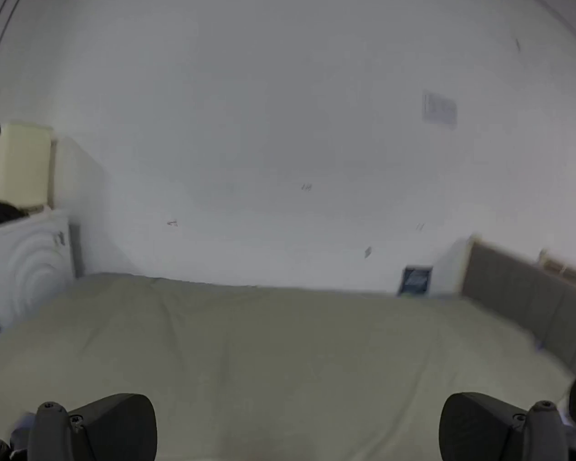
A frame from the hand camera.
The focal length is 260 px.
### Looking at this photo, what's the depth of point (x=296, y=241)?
123.7 centimetres

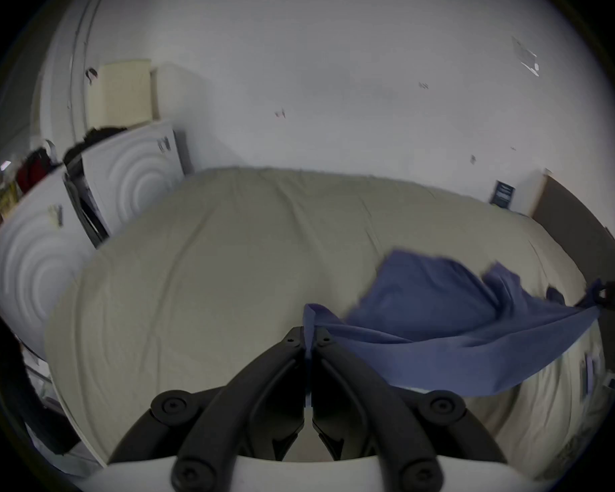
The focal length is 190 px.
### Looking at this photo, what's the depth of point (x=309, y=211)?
47.0 centimetres

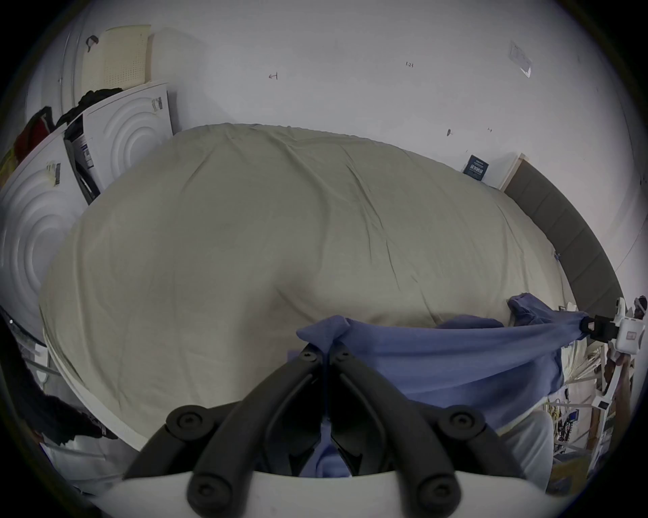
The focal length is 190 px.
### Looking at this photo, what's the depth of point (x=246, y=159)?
47.1 centimetres

